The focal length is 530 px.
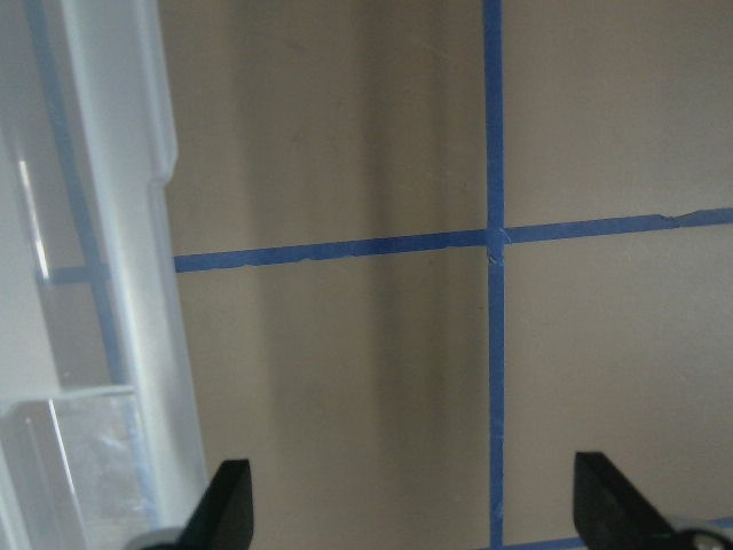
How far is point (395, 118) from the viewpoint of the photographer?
29.9 centimetres

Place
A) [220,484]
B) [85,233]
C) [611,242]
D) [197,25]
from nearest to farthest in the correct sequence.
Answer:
[220,484] → [197,25] → [85,233] → [611,242]

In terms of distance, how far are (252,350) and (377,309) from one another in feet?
0.270

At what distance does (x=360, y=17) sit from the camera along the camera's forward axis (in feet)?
0.928

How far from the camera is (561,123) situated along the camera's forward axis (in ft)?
1.005

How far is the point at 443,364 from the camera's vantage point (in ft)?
1.137

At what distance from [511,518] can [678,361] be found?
16.1 cm

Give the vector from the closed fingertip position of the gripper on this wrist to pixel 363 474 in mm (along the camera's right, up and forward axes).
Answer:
(-15, -80, 207)

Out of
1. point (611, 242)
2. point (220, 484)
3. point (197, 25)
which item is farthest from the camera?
point (611, 242)

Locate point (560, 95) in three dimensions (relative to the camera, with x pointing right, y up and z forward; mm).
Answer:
(109, 102, 302)

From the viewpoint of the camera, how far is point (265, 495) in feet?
1.201

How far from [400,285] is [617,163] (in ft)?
0.486

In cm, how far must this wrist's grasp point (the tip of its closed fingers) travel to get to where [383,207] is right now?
18.2

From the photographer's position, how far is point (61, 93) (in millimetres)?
283

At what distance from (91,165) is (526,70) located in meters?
0.247

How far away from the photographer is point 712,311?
34.9cm

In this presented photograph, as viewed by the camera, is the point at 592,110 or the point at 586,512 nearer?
the point at 586,512

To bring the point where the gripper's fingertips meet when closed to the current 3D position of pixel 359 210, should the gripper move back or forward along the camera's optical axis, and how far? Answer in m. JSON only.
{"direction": "forward", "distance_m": 0.153}

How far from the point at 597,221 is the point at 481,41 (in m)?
0.127

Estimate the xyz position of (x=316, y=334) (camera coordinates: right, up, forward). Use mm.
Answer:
(-33, -37, 334)

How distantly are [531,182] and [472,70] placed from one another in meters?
0.073

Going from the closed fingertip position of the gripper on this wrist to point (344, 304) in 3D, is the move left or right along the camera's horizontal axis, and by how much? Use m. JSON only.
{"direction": "left", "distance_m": 0.027}

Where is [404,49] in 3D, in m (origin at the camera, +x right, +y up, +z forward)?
(0.019, 0.122, 0.289)

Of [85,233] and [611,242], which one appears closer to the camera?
[85,233]

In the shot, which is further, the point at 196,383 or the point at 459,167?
the point at 196,383

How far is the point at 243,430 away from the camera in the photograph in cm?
35.0

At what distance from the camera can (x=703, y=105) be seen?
30.9 centimetres
